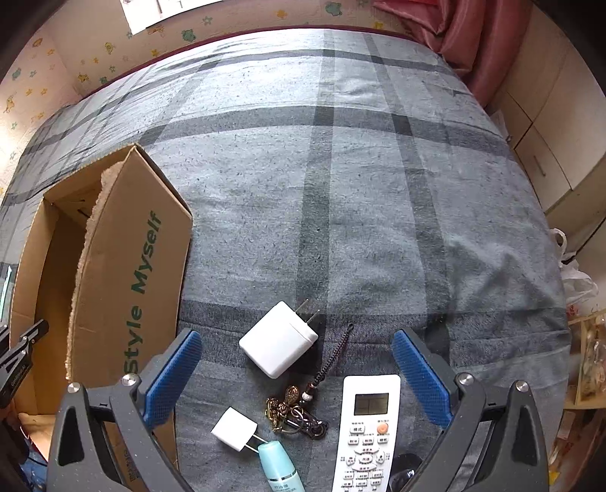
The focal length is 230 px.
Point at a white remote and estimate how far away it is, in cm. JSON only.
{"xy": [369, 427], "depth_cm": 14.3}
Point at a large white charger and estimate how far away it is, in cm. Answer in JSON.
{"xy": [278, 338], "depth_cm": 16.9}
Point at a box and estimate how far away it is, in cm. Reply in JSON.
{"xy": [132, 265], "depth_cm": 14.2}
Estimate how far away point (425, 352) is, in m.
0.082
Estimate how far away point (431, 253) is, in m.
0.201
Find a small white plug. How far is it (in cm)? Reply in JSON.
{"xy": [235, 433], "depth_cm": 14.3}
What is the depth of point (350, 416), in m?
0.150
